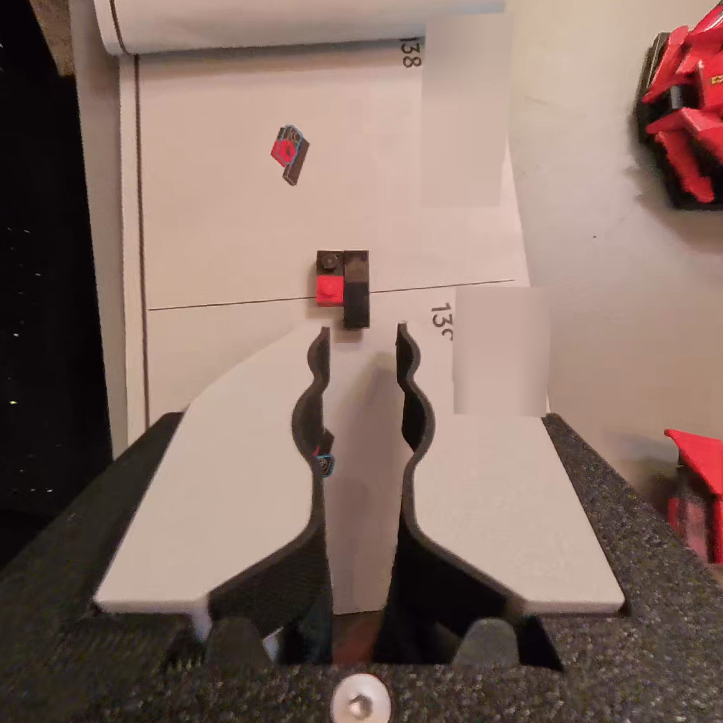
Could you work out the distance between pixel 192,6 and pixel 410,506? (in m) 0.165 m
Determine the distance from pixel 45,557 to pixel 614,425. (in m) 0.146 m
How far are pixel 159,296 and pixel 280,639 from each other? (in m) 0.106 m
